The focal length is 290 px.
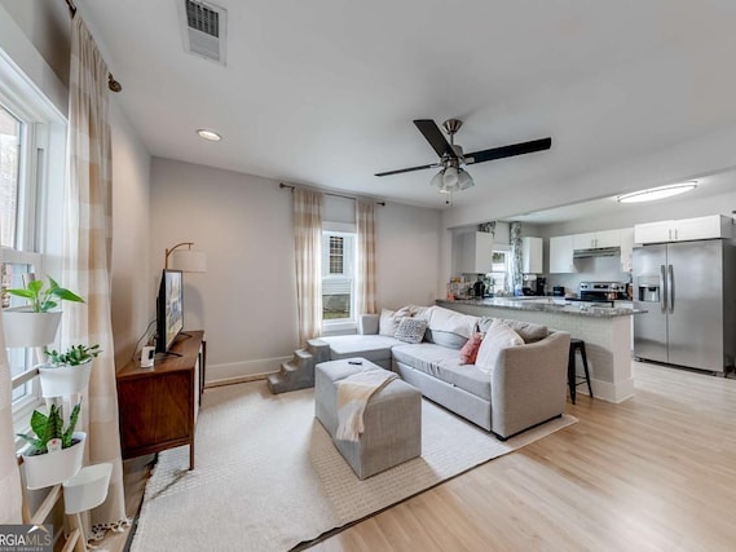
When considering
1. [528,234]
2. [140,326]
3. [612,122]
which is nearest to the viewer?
[612,122]

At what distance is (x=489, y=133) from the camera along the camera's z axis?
2492 millimetres

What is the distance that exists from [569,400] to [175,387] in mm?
3685

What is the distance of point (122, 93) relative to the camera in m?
2.22

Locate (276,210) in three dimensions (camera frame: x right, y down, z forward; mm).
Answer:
(-1207, -886, 4009)

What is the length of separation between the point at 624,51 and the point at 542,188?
2243mm

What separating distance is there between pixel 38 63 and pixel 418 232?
447cm

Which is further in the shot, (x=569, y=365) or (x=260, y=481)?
(x=569, y=365)

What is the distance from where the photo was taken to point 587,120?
2.22 metres

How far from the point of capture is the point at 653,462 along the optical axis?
2003 mm

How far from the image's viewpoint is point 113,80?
1.89m

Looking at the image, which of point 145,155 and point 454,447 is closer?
point 454,447

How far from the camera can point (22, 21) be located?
123 cm

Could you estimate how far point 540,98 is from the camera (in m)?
2.00

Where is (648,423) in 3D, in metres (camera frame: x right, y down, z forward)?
(2.57, 1.34, 2.52)

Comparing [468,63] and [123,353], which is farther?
[123,353]

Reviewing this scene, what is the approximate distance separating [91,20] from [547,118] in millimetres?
2885

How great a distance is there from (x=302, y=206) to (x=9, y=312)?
325 centimetres

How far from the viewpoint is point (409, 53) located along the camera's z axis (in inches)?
65.1

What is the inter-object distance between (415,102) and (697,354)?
5174 mm

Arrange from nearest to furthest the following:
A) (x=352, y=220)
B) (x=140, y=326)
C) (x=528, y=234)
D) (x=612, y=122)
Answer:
1. (x=612, y=122)
2. (x=140, y=326)
3. (x=352, y=220)
4. (x=528, y=234)

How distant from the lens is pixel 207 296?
366 centimetres

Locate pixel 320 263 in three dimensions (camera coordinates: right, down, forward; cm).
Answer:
(-66, -19, 422)
